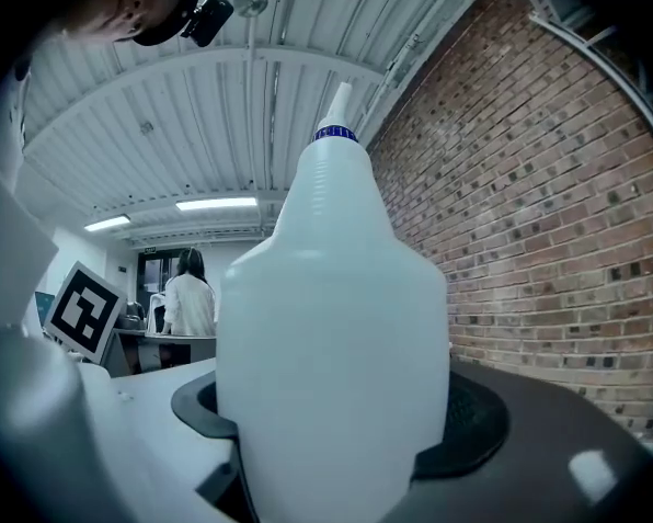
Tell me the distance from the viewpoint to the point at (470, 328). ~63 cm
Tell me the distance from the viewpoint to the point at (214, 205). ~208 cm
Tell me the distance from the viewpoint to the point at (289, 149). ~182 cm
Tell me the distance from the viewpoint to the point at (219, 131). ~134 cm
